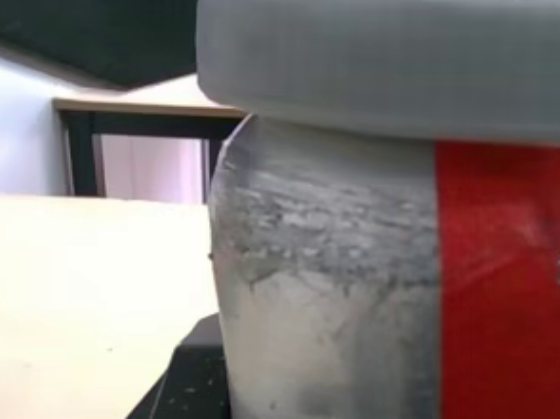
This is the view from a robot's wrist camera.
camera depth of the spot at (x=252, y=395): 6.3 cm
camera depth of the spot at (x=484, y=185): 5.6 cm
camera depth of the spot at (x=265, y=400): 6.2 cm
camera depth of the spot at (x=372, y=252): 5.6 cm
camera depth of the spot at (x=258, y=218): 6.1 cm
